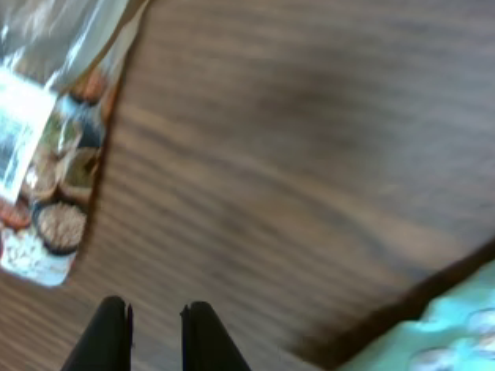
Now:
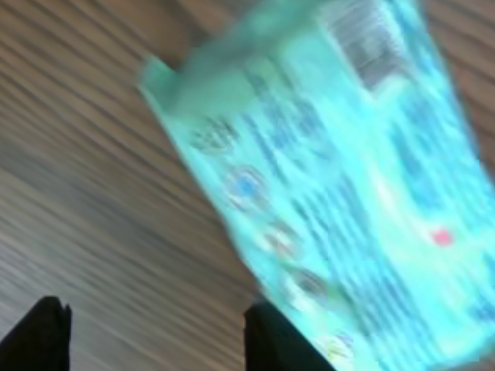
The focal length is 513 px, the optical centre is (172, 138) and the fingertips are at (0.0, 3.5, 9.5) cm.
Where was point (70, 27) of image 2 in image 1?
[249, 253]
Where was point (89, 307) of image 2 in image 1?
out of view
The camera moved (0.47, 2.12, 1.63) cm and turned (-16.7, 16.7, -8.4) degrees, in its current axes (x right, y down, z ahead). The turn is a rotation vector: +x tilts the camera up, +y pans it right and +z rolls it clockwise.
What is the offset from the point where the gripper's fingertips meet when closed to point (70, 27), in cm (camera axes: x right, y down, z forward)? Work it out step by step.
Same point in image 1: (249, 253)
Lens distortion: small
Corrected for the turn = (249, 253) rotated by (16.7, -16.7, 8.4) degrees = (91, 100)
Shift in y = 100 - 27 = 73 px
Pixels from centre = 100 - 138 = -38 px
Depth = (focal length * move down - pixels from centre * move ahead) / shift = (513 * 2.12 - (-38) * 1.63) / 73 = (1087.56 - (-61.94)) / 73 = 1149.5 / 73 = 15.7 cm
Right of the camera = (x - centre x) * depth / focal length = (70 - 172) * 15.7 / 513 = -3.1 cm
Down from the camera = (y - centre y) * depth / focal length = (27 - 138) * 15.7 / 513 = -3.4 cm
Offset = (right, down, depth) - fingertips = (-3.1, -3.4, 15.7) - (0.0, 3.5, 9.5) = (-3.1, -6.9, 6.2) cm
Between the fingers? no
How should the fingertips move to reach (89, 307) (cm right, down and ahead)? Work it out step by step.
Same point in image 1: out of view, so can't triangulate
Depth ≈ 17.9 cm
Right of the camera = (x - centre x) * depth / focal length = (89 - 172) * 17.9 / 513 = -2.9 cm
Down from the camera = (y - centre y) * depth / focal length = (307 - 138) * 17.9 / 513 = 5.9 cm
Offset = (right, down, depth) - fingertips = (-2.9, 5.9, 17.9) - (0.0, 3.5, 9.5) = (-2.9, 2.4, 8.4) cm
Between the fingers? no
